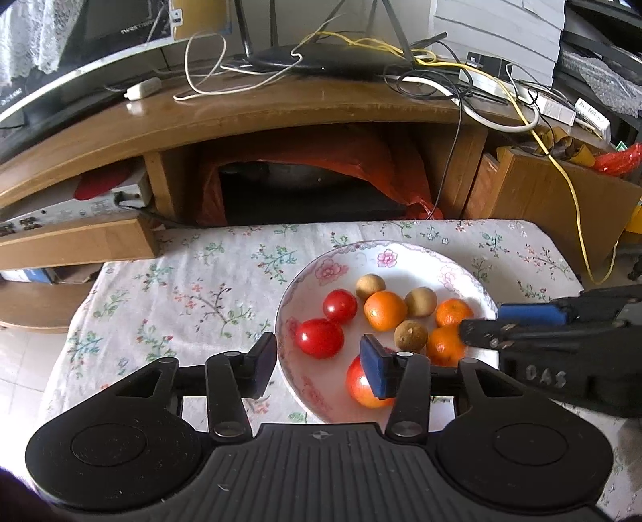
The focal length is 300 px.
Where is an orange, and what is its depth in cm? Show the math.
Pixel: (384, 308)
Opposite edges: (371, 295), (398, 324)
Size in pixels = sqrt((398 - 371)^2 + (324 - 295)^2) = 40 px
Real size ≈ 3.2 cm
Distance from the camera = focal length * real size / size in pixels = 300 * 3.2 / 40 = 24.0 cm
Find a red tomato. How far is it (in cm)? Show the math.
Pixel: (319, 337)
Opposite edges: (297, 328), (341, 347)
Size in pixels = sqrt((341 - 297)^2 + (347 - 328)^2) = 48 px
Real size ≈ 3.5 cm
Distance from the camera = focal length * real size / size in pixels = 300 * 3.5 / 48 = 21.9 cm
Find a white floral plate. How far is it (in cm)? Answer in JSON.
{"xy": [406, 267], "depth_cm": 27.8}
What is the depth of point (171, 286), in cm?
28.1
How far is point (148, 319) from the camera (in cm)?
25.1
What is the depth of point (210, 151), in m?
0.36
